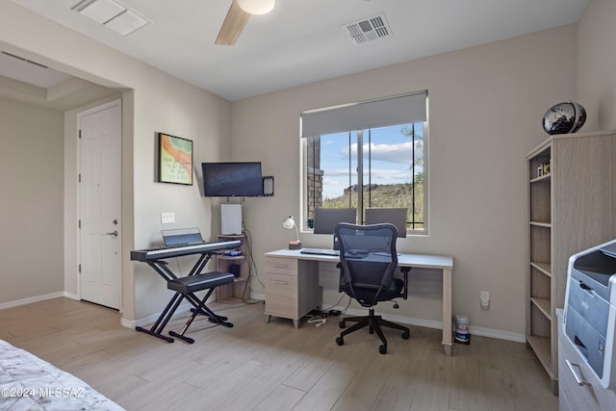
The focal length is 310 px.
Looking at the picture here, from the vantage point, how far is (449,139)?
3.02 m

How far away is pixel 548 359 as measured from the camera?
7.09 feet

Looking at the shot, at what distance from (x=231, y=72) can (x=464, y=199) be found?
9.22 feet

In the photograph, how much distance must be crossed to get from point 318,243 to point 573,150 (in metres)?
2.47

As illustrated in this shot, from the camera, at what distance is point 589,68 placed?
2.33m

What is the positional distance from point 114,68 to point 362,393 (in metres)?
3.45

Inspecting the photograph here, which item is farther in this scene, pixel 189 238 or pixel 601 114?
pixel 189 238

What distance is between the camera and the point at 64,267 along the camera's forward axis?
423cm

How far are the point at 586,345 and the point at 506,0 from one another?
7.65 ft

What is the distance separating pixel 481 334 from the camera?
112 inches

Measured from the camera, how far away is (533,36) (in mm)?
2678

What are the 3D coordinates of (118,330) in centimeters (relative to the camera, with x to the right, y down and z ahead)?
(-186, 123, 303)

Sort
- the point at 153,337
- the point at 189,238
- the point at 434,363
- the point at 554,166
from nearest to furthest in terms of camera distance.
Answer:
1. the point at 554,166
2. the point at 434,363
3. the point at 153,337
4. the point at 189,238

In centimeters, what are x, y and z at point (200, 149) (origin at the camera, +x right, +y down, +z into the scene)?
(-135, -70, 388)

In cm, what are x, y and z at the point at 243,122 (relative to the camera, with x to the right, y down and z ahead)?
(-90, -115, 427)

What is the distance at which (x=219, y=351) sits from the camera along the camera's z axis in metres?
2.56

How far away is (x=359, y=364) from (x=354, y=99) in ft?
8.75

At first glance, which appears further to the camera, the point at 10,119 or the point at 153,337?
the point at 10,119

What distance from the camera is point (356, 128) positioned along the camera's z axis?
348cm

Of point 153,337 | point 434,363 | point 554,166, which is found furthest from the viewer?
point 153,337

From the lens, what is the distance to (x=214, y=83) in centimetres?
375

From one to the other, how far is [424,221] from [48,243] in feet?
15.6
